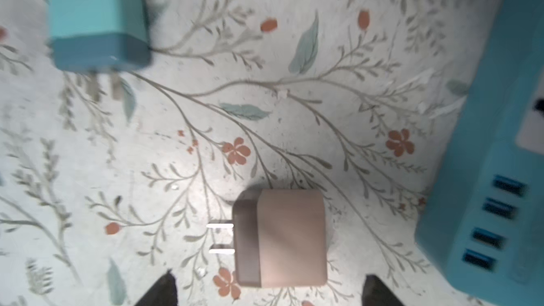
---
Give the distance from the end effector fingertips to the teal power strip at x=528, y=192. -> Distance is 4.3 inches.
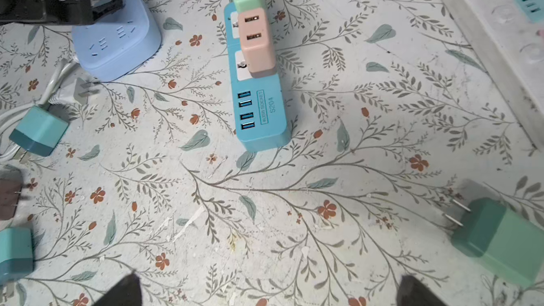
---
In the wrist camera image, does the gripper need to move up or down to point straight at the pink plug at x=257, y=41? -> It's up.
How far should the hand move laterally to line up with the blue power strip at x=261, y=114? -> 0.2 inches to the left or so.
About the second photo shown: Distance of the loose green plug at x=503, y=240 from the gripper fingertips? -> 7.6 inches.
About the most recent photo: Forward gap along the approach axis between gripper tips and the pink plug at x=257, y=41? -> Something like 6.9 inches.
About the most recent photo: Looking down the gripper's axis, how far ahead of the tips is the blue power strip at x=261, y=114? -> 6.9 inches ahead.
